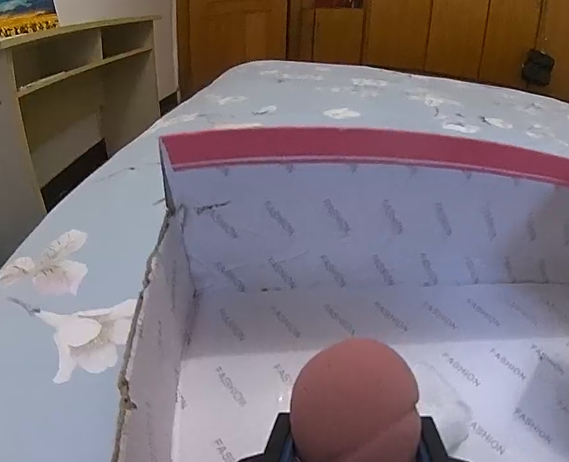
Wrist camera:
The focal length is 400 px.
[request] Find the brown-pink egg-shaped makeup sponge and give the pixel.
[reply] (355, 420)
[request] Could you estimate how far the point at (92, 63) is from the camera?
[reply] approximately 1.3 m
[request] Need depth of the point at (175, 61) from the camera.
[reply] approximately 3.0 m
